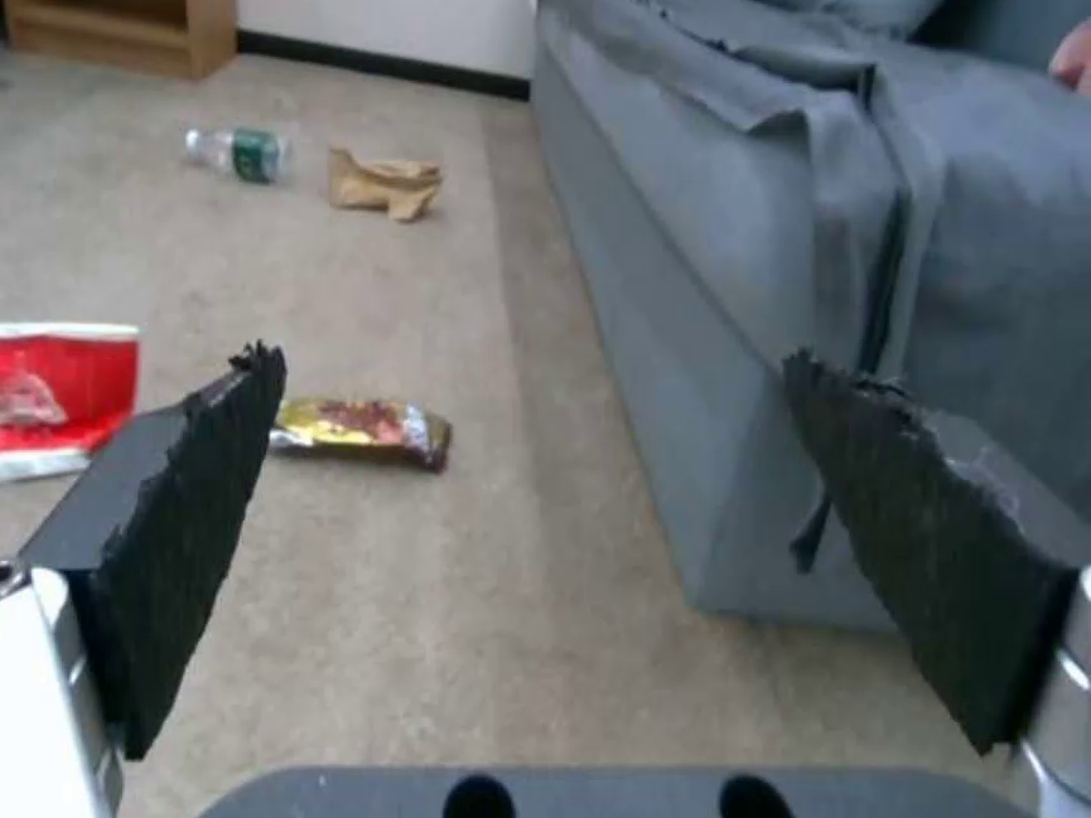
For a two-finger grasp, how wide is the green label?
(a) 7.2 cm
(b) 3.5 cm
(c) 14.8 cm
a
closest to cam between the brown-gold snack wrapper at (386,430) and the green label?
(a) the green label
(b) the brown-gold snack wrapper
b
